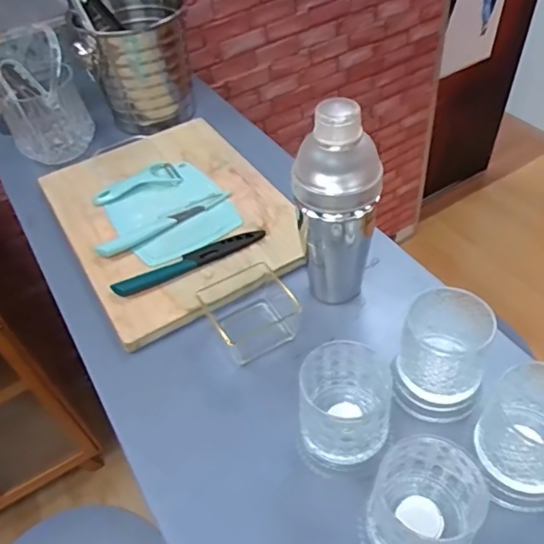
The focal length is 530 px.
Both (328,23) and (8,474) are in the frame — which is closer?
(8,474)

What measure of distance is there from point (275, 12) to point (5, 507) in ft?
4.41

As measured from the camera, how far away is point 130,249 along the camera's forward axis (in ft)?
2.16

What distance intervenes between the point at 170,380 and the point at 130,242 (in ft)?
0.65

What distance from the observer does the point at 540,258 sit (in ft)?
6.13

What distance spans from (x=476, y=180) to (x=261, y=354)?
6.637ft

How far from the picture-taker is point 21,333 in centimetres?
119.9

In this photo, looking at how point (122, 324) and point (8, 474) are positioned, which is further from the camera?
point (8, 474)

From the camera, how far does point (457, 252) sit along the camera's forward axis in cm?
190.1

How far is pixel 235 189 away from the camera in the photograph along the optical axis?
2.434 ft

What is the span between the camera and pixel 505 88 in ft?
6.85

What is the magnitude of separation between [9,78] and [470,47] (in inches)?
62.50

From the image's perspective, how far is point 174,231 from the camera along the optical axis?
678 mm

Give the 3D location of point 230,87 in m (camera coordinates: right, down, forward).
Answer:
(-0.101, -0.451, 1.320)

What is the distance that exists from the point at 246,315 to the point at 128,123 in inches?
17.87

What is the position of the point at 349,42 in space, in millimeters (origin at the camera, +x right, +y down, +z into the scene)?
(212, -621, 1451)

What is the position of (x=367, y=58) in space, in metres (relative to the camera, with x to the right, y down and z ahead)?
(0.271, -0.604, 1.520)

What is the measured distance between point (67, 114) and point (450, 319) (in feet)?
2.23

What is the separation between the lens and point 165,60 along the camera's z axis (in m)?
0.81

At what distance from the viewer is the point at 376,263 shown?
25.53 inches

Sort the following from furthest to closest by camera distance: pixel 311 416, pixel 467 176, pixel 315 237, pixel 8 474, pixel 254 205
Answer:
pixel 467 176 → pixel 8 474 → pixel 254 205 → pixel 315 237 → pixel 311 416

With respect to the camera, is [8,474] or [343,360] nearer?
[343,360]

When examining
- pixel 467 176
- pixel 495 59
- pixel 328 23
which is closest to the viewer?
pixel 328 23
